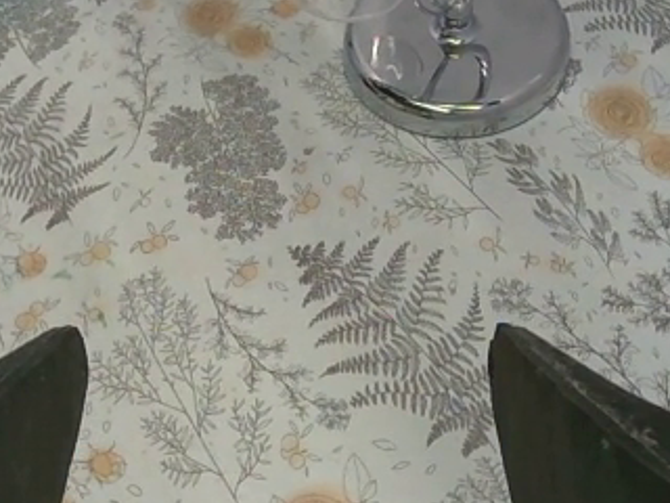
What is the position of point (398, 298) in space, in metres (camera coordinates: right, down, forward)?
(0.035, 0.026, 0.468)

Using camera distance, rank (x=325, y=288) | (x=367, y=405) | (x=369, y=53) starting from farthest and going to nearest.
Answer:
(x=369, y=53) → (x=325, y=288) → (x=367, y=405)

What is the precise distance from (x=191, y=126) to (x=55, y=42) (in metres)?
0.14

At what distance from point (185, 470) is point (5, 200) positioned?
221mm

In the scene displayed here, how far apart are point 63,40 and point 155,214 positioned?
17.5cm

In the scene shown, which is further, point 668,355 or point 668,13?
point 668,13

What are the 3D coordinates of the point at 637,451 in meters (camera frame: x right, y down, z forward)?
(0.033, 0.022, 0.091)

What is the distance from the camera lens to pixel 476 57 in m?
0.52

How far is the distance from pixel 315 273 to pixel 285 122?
0.11 m

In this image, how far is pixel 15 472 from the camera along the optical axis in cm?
11.1

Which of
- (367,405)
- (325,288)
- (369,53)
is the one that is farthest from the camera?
(369,53)

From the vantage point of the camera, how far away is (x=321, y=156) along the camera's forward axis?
520 millimetres

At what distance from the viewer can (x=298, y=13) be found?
58.2cm

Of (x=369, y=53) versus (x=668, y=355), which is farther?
(x=369, y=53)

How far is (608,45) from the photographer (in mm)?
546

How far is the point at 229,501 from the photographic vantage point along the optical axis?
42.0 cm

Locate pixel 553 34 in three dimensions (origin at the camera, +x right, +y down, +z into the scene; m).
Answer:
(0.140, -0.139, 0.532)

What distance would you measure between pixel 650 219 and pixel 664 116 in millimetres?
77

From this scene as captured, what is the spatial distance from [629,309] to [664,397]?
51 millimetres

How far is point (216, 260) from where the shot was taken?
1.603 feet

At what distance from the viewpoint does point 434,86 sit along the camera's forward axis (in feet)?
1.69

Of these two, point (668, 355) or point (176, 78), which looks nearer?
point (668, 355)

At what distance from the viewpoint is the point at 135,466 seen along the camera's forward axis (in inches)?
17.01
